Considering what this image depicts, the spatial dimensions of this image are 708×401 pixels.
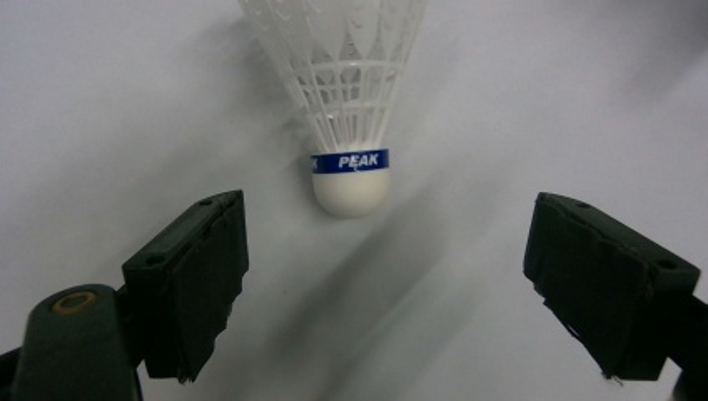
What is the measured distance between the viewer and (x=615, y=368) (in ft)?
0.23

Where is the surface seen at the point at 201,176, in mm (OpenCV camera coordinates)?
(-54, -8, 129)

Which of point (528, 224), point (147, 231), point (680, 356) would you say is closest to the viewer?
point (680, 356)

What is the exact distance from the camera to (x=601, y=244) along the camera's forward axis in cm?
7.3

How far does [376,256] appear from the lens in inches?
5.32

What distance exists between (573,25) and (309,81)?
0.440ft

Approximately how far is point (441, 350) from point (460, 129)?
8.6cm

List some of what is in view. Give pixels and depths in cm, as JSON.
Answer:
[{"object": "white shuttlecock", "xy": [351, 109], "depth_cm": 10.7}]

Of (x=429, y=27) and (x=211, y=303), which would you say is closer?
(x=211, y=303)

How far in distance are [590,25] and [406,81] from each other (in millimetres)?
94

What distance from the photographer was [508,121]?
15.1cm

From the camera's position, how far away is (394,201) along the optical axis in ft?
0.46

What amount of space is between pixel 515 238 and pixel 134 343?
133 millimetres

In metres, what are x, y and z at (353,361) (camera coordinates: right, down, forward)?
(0.000, 0.058, 0.129)

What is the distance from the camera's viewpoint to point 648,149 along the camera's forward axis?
160mm

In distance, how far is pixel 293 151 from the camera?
5.32 inches

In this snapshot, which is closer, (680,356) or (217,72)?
(680,356)

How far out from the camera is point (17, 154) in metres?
0.12
